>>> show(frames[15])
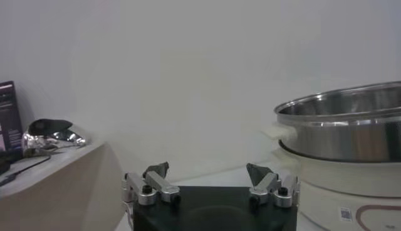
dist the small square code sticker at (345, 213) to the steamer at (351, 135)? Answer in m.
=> 0.136m
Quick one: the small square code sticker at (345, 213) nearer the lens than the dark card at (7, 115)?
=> Yes
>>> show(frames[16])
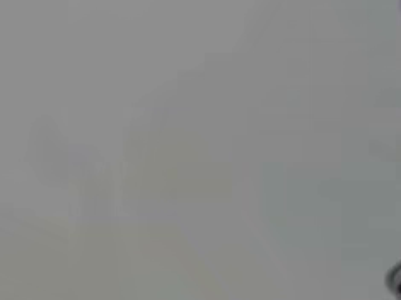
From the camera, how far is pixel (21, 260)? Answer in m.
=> 0.649m
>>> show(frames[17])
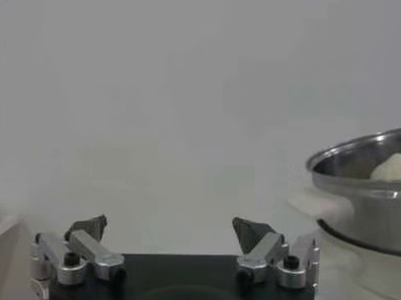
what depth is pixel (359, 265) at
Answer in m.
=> 0.378m
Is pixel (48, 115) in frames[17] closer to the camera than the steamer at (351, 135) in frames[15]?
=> No
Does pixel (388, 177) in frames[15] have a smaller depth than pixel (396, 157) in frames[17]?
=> Yes
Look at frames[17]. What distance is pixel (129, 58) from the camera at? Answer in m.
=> 0.658m
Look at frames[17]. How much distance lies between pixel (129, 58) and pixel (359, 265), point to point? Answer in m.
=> 0.520m
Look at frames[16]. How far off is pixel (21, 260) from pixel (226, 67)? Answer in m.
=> 0.337m
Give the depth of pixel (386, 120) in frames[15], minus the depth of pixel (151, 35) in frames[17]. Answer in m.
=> -0.389m
